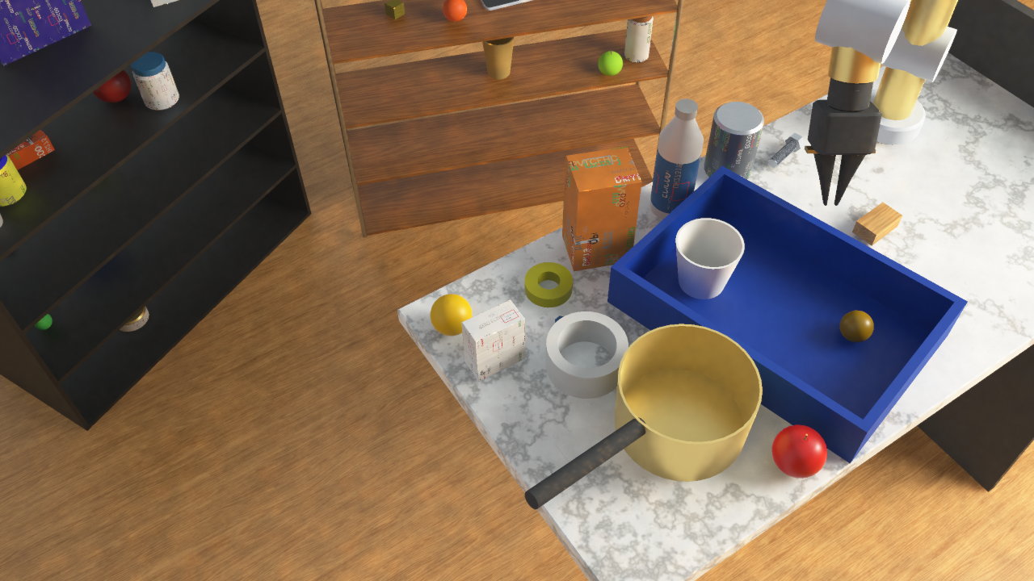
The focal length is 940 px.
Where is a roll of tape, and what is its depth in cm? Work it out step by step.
Position in the image: (585, 332)
Edges: (572, 395), (596, 312)
Size in the image = √((596 − 572)² + (395 − 312)²) = 86 px
Real size ≈ 11.5 cm
Distance from the camera = focal length × real size / size in the image = 940 × 11.5 / 86 = 125.7 cm
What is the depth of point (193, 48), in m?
2.176
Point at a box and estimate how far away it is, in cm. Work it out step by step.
Position in the image: (599, 206)
Edges: (563, 207), (637, 210)
Size in the image = √((637 − 563)² + (210 − 207)²) = 74 px
Real size ≈ 10.2 cm
Distance from the camera = focal length × real size / size in the image = 940 × 10.2 / 74 = 129.6 cm
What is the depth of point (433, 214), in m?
2.609
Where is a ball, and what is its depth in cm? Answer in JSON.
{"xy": [856, 326], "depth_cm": 123.1}
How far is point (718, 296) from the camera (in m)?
1.312
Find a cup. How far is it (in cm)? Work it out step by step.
Position in the image: (708, 252)
Edges: (710, 219), (710, 298)
Size in the image = 298 − 219 = 79 px
Real size ≈ 11.0 cm
Distance from the camera = focal length × real size / size in the image = 940 × 11.0 / 79 = 130.9 cm
